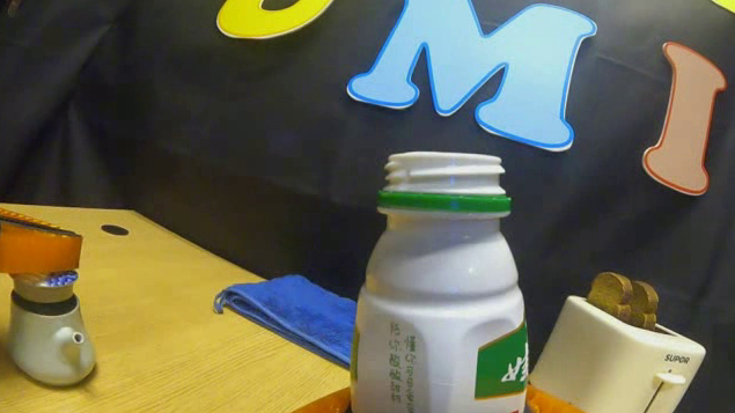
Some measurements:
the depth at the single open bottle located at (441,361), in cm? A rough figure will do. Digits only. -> 8
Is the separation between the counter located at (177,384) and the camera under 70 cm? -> yep
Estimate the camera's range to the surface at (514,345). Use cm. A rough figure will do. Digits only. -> 9
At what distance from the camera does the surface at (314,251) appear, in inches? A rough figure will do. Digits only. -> 23
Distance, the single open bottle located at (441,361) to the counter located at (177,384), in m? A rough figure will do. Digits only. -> 0.30
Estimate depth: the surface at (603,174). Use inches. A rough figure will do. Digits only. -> 18
